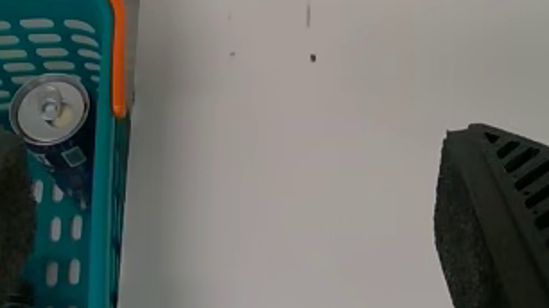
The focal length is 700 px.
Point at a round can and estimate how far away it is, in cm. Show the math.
Pixel: (52, 108)
Opposite edges: (52, 76), (52, 174)
Size in the image = 174 - 76 = 98 px
Real size ~ 7.0 cm
Depth = focal length * real size / size in the image = 700 * 7.0 / 98 = 50.0 cm
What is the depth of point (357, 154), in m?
0.467
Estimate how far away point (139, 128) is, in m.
0.481
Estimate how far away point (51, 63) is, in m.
0.565
